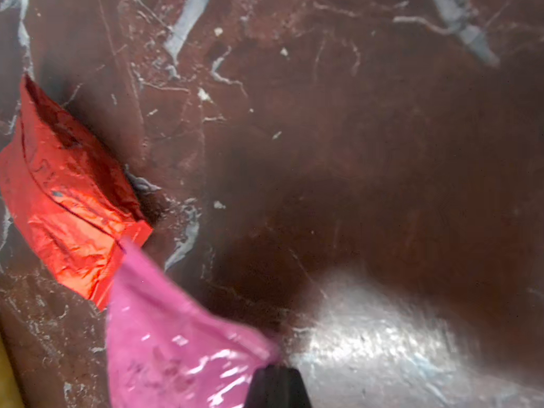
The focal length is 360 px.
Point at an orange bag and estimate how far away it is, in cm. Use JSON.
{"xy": [67, 191], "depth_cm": 15.3}
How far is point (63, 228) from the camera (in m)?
0.16
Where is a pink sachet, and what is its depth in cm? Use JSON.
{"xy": [185, 360], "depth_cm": 11.1}
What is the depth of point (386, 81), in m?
0.10
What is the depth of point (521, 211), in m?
0.09
